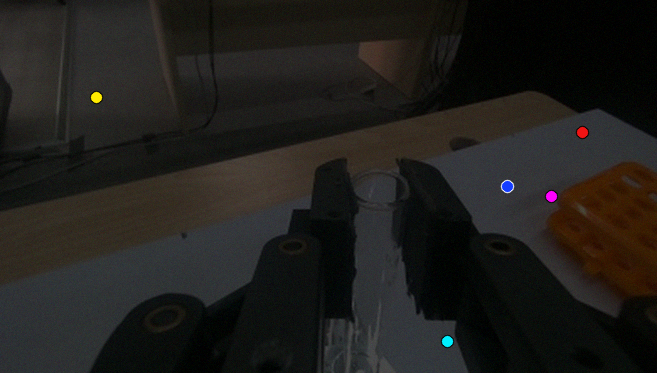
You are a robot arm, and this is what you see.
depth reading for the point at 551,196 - 14.7 inches.
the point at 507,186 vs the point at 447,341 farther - The point at 507,186.
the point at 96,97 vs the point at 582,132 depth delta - 49.8 inches.
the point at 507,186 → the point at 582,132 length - 7.6 inches.
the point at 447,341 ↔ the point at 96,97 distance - 77.8 inches.
